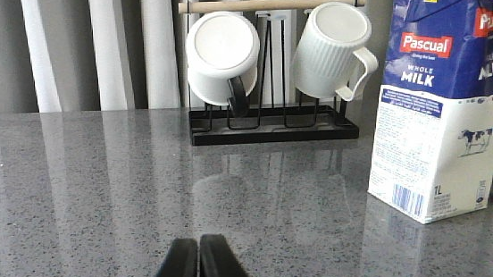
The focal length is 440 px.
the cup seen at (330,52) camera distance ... 0.518 m
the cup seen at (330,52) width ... 0.098 m
